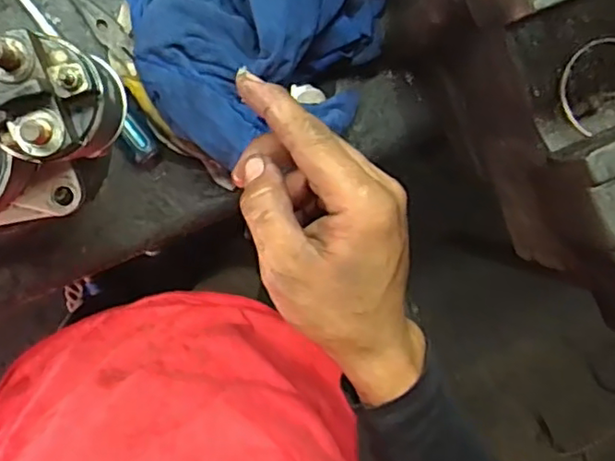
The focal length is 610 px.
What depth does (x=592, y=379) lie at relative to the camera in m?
1.591

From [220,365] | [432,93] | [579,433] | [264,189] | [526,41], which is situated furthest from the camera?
[579,433]

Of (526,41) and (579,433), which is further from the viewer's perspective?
(579,433)

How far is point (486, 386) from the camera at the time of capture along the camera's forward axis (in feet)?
5.134

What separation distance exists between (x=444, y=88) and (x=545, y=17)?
0.373ft

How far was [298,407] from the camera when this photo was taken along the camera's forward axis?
437mm

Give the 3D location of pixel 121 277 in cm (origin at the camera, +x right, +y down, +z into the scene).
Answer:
(-40.6, 10.1, 129.7)

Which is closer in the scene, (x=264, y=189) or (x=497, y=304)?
(x=264, y=189)

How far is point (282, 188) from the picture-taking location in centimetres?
30.5

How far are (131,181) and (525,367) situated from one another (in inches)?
51.06

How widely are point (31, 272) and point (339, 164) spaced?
1.120 feet

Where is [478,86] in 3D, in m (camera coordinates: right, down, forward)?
(0.123, -0.105, 0.456)

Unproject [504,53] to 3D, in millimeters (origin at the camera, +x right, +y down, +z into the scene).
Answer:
(123, -112, 399)

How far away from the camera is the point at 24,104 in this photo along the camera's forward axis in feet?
0.803

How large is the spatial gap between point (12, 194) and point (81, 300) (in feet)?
3.212

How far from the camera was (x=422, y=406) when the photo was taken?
0.321m

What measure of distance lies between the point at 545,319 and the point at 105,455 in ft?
4.411

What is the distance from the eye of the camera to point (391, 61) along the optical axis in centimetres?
53.5

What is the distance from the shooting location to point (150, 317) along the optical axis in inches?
20.63

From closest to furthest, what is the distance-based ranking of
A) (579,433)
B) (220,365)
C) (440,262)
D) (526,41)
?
(526,41) → (220,365) → (440,262) → (579,433)

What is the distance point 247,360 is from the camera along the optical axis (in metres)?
0.461

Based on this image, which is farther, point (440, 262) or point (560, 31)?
point (440, 262)

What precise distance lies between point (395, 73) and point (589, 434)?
141.6 cm
